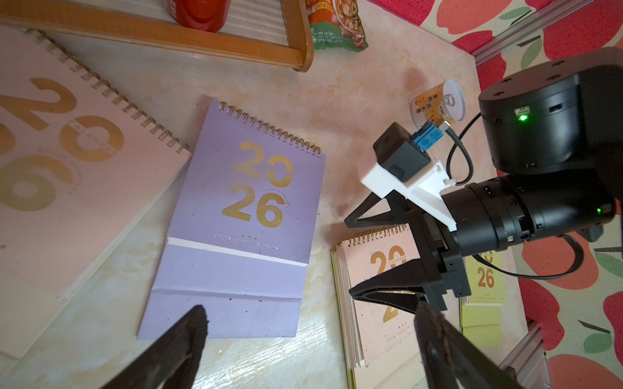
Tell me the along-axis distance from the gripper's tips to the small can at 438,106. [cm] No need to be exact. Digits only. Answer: 34
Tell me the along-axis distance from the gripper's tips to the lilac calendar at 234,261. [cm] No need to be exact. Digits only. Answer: 11
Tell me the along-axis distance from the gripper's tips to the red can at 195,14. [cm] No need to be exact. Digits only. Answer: 20
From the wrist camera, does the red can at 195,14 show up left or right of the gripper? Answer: left
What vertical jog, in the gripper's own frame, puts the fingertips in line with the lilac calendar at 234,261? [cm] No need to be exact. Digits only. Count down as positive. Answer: 7
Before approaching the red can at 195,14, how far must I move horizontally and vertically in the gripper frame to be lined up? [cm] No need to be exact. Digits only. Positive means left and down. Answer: (11, -14)
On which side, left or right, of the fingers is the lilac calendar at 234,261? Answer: left
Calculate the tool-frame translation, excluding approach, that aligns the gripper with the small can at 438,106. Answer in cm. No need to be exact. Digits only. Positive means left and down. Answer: (-23, -4)
